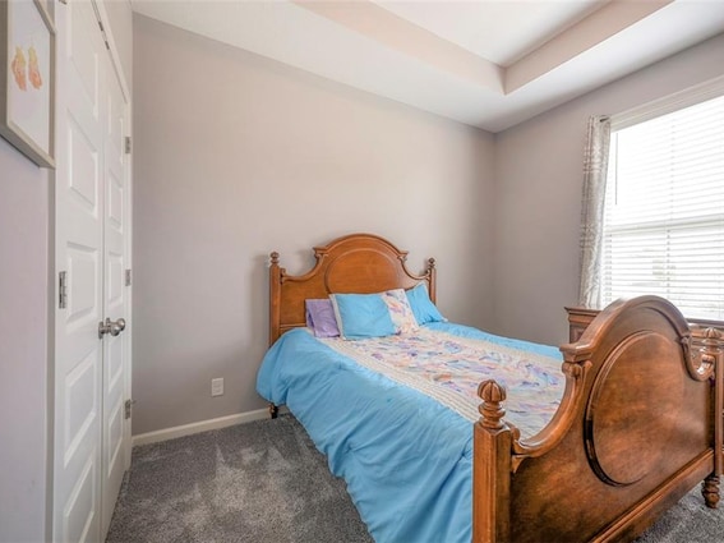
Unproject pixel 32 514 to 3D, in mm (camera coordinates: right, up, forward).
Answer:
(-676, -499, 764)

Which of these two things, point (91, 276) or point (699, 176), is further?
point (699, 176)

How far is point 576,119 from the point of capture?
3.06 m

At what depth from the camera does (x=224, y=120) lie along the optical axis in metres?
2.57

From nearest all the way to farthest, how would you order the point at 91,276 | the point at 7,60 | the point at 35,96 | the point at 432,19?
the point at 7,60 < the point at 35,96 < the point at 91,276 < the point at 432,19

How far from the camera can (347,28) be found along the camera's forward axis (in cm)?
233

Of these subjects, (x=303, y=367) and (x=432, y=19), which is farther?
(x=432, y=19)

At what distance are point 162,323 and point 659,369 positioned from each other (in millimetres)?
2640

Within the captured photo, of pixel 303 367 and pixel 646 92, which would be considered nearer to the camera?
pixel 303 367

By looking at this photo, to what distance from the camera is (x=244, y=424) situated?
2.58 metres

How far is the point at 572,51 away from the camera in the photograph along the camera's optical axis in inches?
99.2

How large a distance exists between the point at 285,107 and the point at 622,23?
2.35 m

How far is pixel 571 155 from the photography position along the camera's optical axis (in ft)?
10.2

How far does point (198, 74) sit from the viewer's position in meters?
2.49

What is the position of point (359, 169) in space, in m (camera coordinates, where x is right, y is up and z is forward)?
(-0.02, 0.89, 3.11)

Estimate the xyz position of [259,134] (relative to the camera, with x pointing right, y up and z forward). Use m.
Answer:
(-0.75, 1.02, 2.70)

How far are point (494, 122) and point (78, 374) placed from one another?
383cm

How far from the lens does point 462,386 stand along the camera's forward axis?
1.52 m

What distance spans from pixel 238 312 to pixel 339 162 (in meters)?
1.45

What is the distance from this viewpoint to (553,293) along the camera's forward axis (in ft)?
10.7

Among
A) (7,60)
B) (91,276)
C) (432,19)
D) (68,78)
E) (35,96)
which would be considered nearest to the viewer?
(7,60)

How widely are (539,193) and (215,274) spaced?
297 cm

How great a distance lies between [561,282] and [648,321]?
2.10m
